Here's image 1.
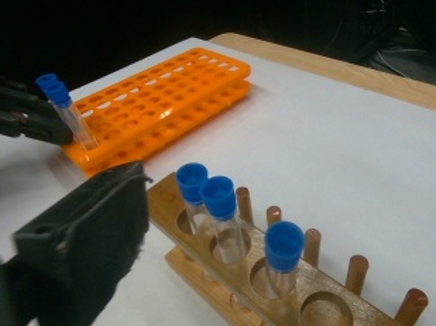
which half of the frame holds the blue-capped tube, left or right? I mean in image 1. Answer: right
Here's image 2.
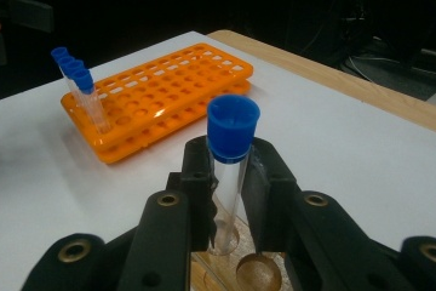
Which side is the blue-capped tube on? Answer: left
